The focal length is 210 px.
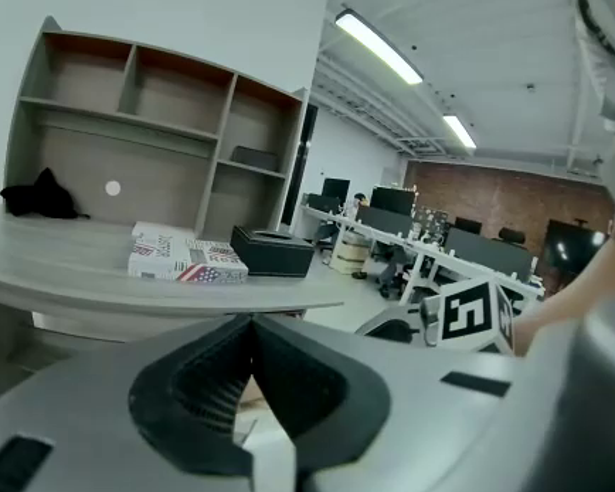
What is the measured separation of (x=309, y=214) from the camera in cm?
429.0

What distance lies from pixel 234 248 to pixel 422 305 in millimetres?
452

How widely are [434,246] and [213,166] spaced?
2492 millimetres

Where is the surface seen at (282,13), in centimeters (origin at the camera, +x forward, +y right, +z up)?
(57.4, -3.2, 94.0)

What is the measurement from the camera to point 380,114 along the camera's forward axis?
12.301 ft

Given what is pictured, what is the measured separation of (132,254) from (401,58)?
2.535 meters

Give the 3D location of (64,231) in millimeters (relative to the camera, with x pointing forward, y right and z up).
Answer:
(325, -605, 5)

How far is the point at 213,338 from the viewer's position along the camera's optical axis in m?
0.084

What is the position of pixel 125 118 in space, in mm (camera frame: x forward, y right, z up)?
(363, -467, 329)

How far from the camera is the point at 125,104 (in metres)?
0.372

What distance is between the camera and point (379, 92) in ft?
9.481

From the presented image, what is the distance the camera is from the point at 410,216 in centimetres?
249.0

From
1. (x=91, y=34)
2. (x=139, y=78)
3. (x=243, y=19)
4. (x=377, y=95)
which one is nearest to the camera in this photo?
(x=91, y=34)

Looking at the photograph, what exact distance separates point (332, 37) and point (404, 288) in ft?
10.829

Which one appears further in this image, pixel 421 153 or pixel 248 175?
pixel 421 153

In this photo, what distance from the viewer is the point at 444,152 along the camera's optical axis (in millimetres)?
4602

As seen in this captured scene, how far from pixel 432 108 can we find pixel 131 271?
4.018m

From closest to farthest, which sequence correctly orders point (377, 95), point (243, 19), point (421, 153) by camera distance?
1. point (243, 19)
2. point (377, 95)
3. point (421, 153)

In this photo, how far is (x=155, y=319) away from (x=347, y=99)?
4.330 m

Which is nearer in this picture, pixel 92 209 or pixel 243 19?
pixel 92 209

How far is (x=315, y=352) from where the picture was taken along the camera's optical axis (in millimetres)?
79

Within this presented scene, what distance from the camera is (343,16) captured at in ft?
3.830

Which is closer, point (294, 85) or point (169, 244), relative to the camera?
point (169, 244)
